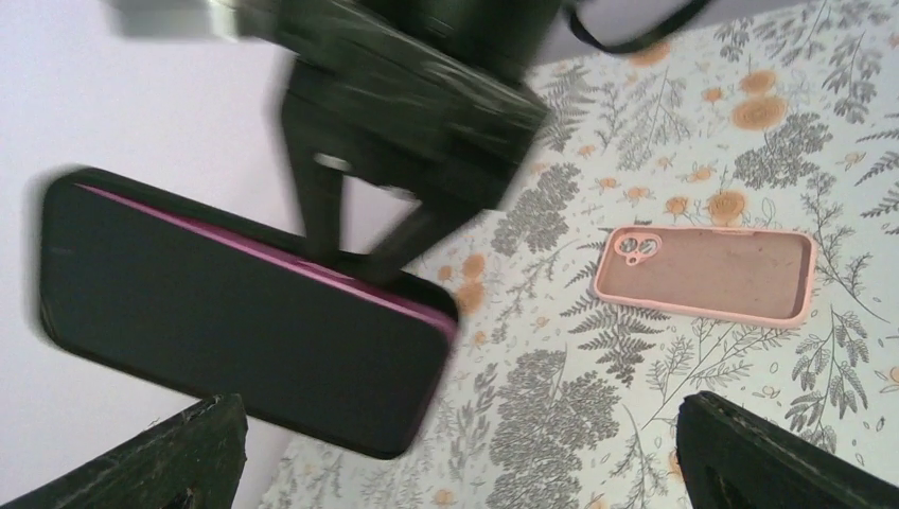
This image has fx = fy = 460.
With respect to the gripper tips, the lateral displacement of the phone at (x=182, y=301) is 9.8cm to the left.
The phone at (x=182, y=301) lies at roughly 16.1cm from the camera.
